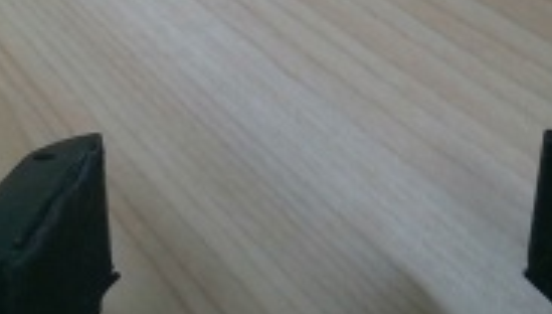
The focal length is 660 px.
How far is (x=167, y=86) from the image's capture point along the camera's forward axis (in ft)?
0.435

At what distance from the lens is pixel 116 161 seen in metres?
0.125

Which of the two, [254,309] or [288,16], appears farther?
[288,16]

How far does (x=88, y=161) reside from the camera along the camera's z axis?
0.085 meters

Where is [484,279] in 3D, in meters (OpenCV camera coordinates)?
(0.039, 0.023, 0.125)

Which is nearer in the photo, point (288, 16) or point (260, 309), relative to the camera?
point (260, 309)

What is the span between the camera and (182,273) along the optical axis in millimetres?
118

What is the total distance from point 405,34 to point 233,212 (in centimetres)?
5.7

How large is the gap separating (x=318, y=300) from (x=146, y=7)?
0.233 ft

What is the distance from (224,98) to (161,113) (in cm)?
1.3

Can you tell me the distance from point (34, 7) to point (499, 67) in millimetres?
101

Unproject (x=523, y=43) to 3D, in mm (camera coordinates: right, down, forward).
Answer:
(56, -26, 149)

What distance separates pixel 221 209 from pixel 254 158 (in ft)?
0.041

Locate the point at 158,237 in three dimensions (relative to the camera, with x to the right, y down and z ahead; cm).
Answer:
(-2.1, 1.4, 12.0)

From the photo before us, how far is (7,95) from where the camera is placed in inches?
5.01

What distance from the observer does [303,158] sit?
130mm

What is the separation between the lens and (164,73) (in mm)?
134

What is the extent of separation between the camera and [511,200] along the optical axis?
0.433 feet

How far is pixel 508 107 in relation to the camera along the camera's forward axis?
0.141 meters

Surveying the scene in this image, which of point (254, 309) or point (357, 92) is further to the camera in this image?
point (357, 92)
